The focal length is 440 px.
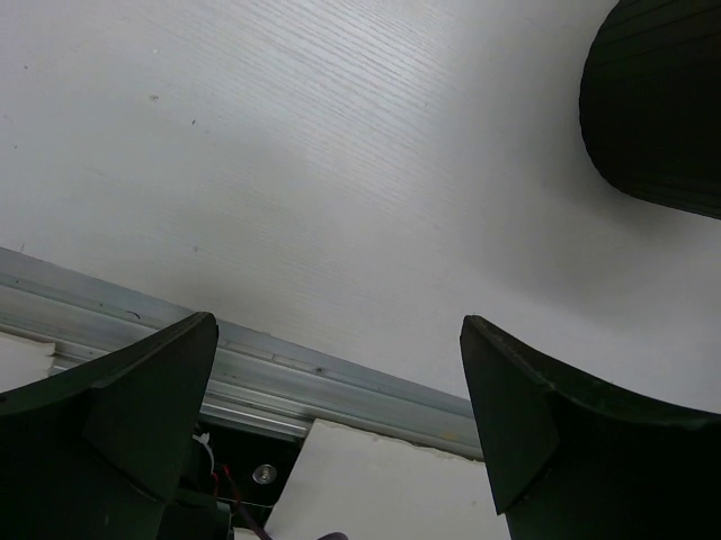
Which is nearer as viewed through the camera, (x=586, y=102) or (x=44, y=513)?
(x=44, y=513)

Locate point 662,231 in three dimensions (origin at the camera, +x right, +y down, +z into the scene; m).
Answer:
(0.282, -0.039, 0.397)

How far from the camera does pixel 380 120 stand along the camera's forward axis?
0.320 meters

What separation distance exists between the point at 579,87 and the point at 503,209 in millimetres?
110

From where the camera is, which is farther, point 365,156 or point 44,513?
point 365,156

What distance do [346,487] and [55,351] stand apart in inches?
10.48

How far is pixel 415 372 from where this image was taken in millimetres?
389

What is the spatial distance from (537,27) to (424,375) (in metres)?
0.290

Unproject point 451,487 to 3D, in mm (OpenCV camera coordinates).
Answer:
(96, 208, 427)

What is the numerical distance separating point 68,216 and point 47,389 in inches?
10.30

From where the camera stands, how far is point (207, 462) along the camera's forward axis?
0.345m

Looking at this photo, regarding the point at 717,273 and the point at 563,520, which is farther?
the point at 717,273

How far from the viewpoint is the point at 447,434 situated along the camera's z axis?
0.420 m

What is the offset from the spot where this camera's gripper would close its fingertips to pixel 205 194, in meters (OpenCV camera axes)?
(-0.098, -0.073, 0.162)

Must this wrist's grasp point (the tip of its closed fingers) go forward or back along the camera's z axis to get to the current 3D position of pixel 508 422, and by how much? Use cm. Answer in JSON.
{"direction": "back", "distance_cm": 4.5}

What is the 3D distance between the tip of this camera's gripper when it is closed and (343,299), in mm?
205

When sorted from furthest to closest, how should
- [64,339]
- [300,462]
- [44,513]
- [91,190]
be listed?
[300,462]
[64,339]
[91,190]
[44,513]

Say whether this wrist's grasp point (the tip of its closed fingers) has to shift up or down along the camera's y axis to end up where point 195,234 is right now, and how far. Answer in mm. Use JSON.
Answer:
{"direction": "up", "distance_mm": 45}

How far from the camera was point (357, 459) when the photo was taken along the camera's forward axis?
1.291ft

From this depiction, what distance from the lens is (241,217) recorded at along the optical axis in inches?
12.63

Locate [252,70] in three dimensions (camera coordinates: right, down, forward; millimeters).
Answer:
(-66, -137, 295)

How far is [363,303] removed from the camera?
359 millimetres

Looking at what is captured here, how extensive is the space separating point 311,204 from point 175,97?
11.5 cm

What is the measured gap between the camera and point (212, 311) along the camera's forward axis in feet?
1.101

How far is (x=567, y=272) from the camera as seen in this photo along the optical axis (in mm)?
389

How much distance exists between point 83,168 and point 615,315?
45.8cm

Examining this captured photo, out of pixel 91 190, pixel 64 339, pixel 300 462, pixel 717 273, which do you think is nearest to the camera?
pixel 91 190
